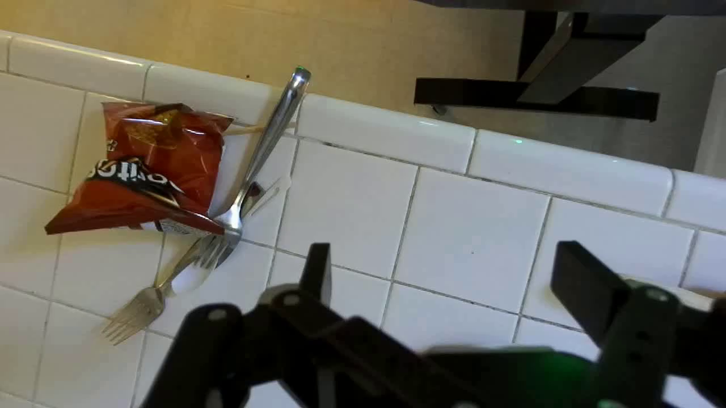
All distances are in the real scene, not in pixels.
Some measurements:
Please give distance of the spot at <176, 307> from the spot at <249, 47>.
104.1 centimeters
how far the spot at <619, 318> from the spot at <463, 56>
117.7 centimeters
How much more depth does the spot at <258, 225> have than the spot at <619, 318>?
29.3 centimeters
